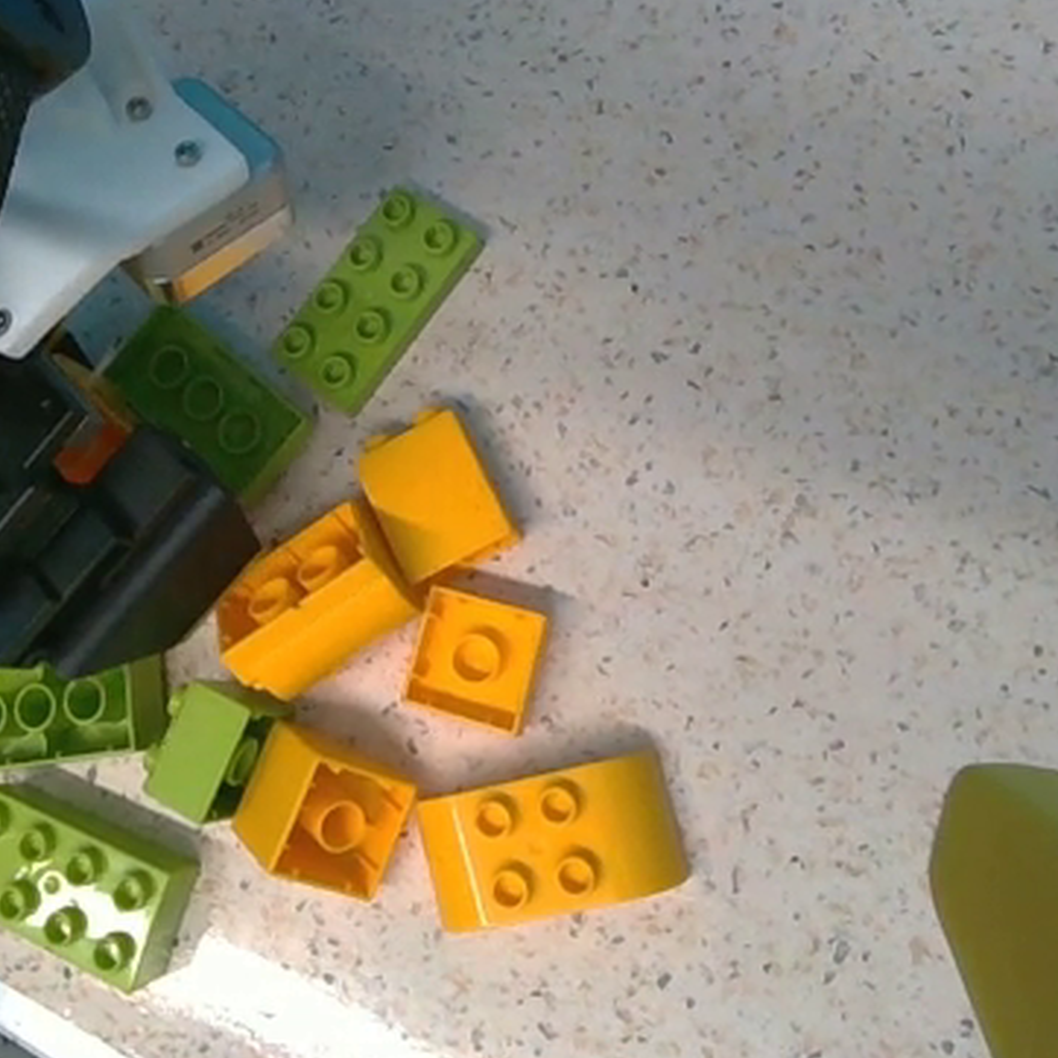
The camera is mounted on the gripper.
If the orange lego seen at x=577, y=840 got shoved toward the green brick seen at x=97, y=892, would it move to the right from the camera's view?
no
To guide a person at the camera from the orange lego seen at x=577, y=840 to the green brick seen at x=97, y=892, do I say go right or left?
left
